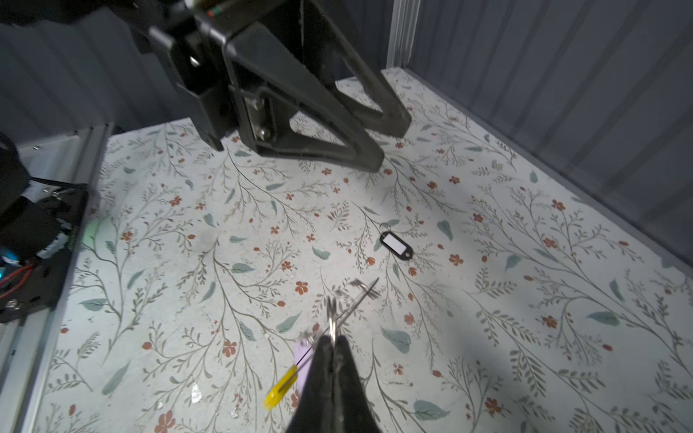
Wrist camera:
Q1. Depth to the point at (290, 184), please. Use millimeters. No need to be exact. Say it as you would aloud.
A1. four hundred six millimetres

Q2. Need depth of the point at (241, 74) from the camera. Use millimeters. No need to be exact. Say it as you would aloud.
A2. one hundred eight millimetres

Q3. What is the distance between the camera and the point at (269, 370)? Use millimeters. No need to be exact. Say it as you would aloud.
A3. two hundred forty-eight millimetres

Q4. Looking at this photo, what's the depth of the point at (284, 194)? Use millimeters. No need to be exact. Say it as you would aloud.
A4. three hundred ninety-three millimetres

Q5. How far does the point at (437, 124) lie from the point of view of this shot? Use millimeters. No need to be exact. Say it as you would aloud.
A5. four hundred ninety-six millimetres

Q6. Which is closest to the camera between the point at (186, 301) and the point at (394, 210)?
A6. the point at (186, 301)

